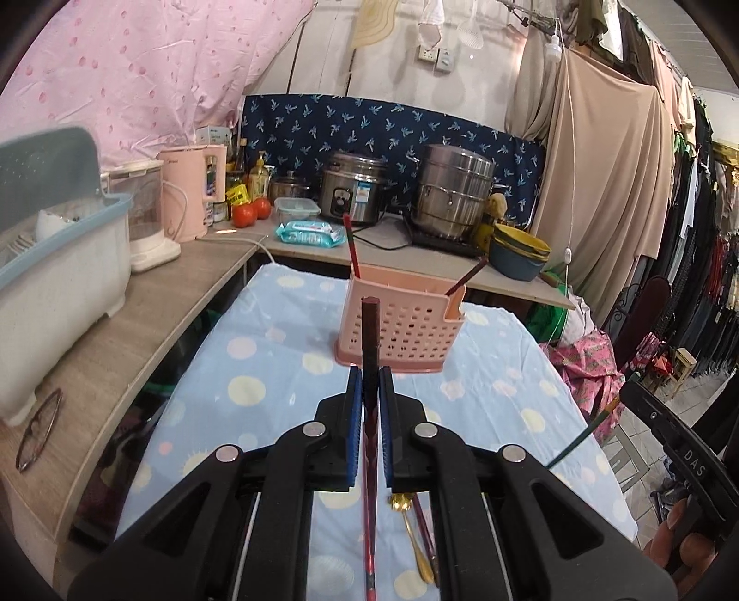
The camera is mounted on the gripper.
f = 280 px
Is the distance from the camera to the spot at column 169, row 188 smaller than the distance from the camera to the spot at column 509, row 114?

yes

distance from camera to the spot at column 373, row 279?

432 millimeters

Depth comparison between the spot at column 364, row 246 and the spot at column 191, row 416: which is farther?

the spot at column 364, row 246

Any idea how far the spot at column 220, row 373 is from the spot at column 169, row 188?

481 millimeters

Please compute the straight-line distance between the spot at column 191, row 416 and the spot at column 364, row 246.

692 millimeters

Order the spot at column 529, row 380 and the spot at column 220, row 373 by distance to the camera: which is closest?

the spot at column 220, row 373

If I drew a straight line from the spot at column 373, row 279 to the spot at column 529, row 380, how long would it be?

369 millimeters

